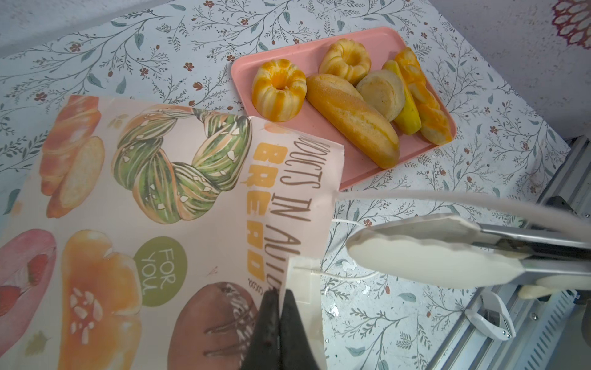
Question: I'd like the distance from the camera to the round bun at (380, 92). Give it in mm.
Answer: Roughly 331 millimeters from the viewpoint.

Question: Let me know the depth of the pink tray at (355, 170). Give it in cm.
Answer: It's about 35.3 centimeters away.

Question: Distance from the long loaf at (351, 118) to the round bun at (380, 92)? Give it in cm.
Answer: Best guess: 6.2 centimeters.

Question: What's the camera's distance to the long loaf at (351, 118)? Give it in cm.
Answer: I'd estimate 32.7 centimeters.

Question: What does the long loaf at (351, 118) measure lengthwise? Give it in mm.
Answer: Maybe 192 millimeters.

